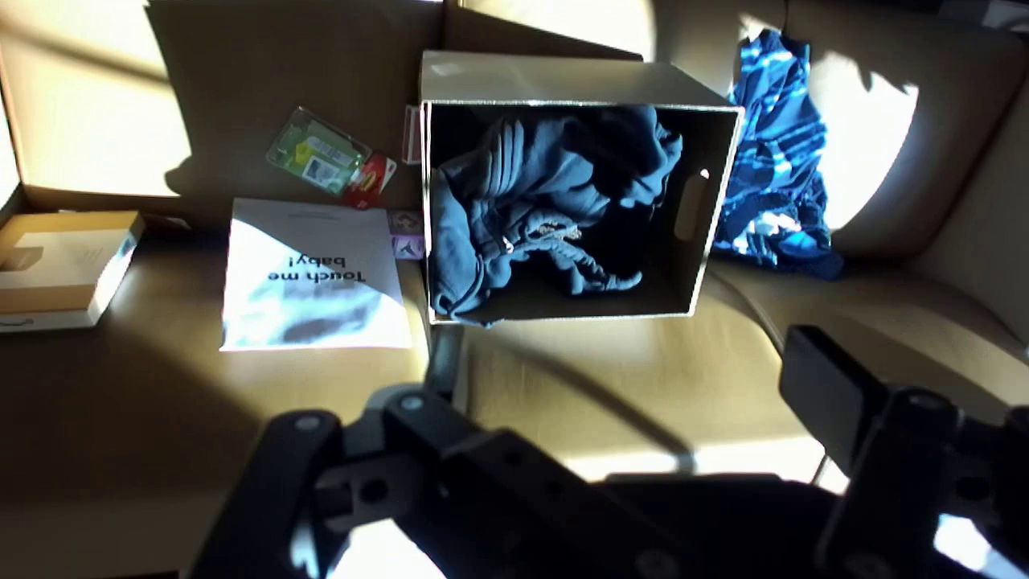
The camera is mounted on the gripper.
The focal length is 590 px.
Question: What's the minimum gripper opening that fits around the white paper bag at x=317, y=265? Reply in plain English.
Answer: Approximately 0.229m.

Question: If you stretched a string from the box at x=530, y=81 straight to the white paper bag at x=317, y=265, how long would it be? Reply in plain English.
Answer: Roughly 0.397m in a straight line.

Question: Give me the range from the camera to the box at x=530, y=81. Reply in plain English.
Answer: It's roughly 0.745m from the lens.

